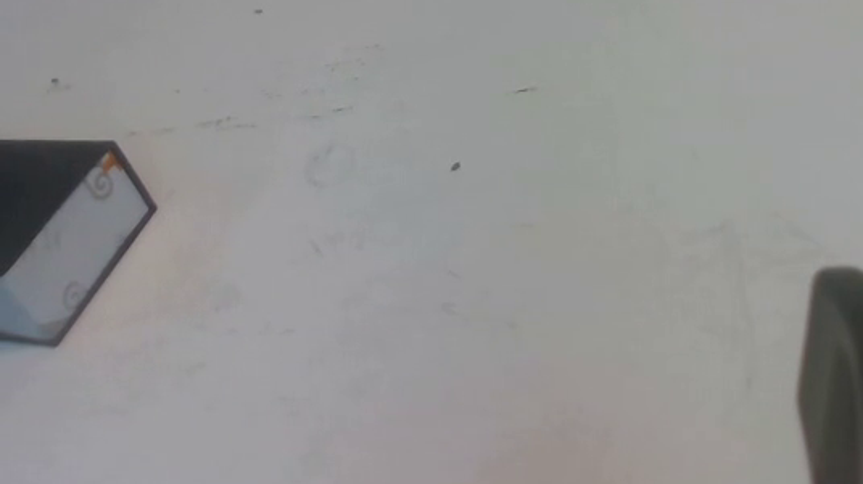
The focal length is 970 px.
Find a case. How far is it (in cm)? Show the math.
Pixel: (65, 243)
Edges: (78, 142), (78, 315)
Apparent span = 315 - 142 = 173 px
Physical span: about 6.4 cm
Distance = focal length * physical span / apparent span = 970 * 6.4 / 173 = 35.9 cm
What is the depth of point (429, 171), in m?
0.367
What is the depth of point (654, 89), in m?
0.375
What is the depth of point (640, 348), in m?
0.289
